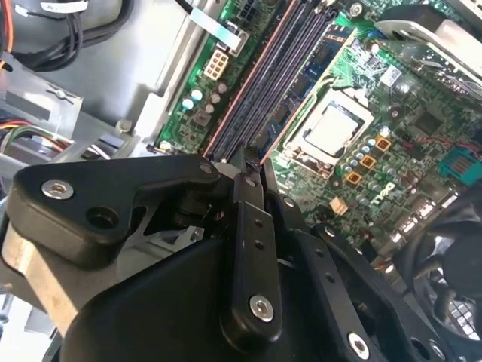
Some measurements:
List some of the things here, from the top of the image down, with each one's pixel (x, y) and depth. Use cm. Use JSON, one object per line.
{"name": "black cable bundle", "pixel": [61, 55], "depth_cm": 20.8}
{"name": "metal bracket", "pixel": [23, 94], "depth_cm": 18.5}
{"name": "green motherboard", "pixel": [418, 149], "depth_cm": 25.5}
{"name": "black cooling fan", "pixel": [442, 265], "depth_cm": 21.0}

